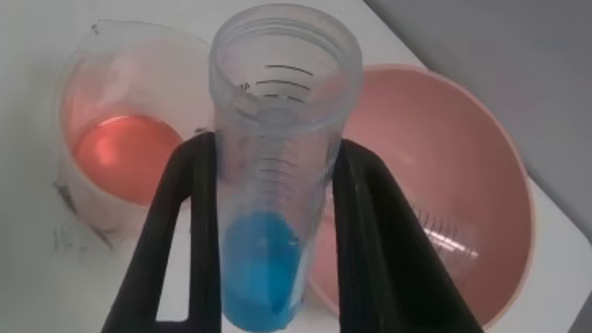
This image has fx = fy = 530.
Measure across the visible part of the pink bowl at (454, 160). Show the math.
Actual span ≈ 13.7 cm
Edges: (376, 65), (525, 273)
Span in the image = sqrt((525 - 376)^2 + (273 - 65)^2) = 256 px
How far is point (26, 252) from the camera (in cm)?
28.5
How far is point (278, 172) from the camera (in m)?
0.115
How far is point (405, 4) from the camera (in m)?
0.363
